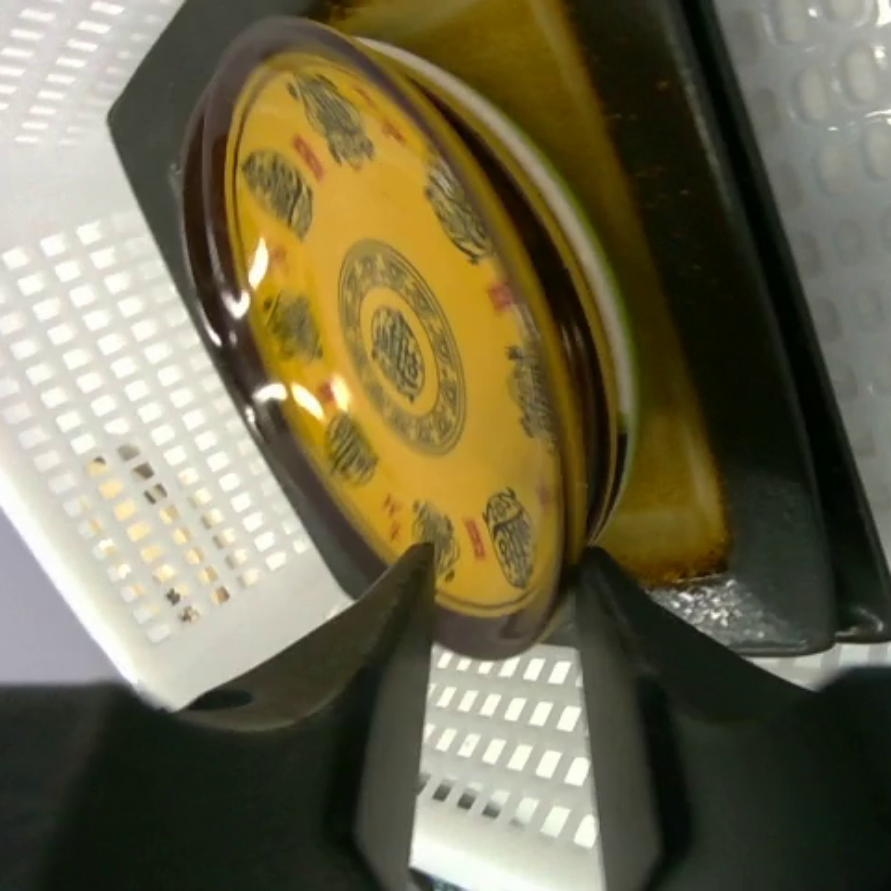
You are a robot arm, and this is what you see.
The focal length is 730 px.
| the plastic bin seen at column 75, row 374 L-R distance from jaws | Left by 0.166 metres |
| remaining end effector advance to the plastic bin seen at column 75, row 374 | 0.130 metres |
| tool tip to the brown-yellow plate seen at column 392, row 335 along axis | 0.056 metres |
| the brown-yellow plate seen at column 392, row 335 left-right relation to gripper | Left |
